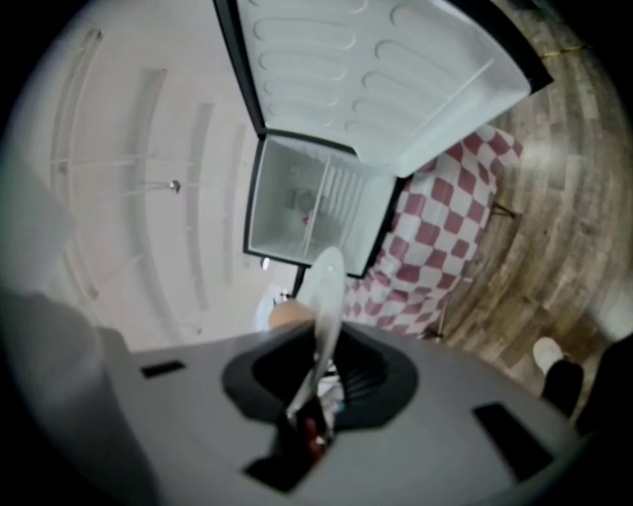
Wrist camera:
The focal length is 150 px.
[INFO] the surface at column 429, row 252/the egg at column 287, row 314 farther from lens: the surface at column 429, row 252
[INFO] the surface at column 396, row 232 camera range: 1.4 ft
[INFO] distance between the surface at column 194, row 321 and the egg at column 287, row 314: 12.8 ft
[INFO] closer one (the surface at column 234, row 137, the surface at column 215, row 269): the surface at column 234, row 137
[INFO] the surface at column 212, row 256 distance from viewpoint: 9.9 ft
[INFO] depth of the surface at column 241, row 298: 10.2 ft
